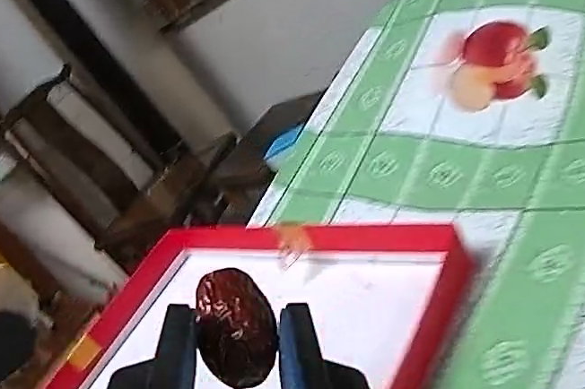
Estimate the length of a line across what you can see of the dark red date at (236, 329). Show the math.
Actual span: about 3.0 cm
Edges: (235, 269), (238, 388)
Span in the image = sqrt((238 - 235)^2 + (388 - 269)^2) = 119 px
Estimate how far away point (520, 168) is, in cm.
30.4
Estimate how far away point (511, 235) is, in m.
0.270
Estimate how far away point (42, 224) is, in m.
2.046
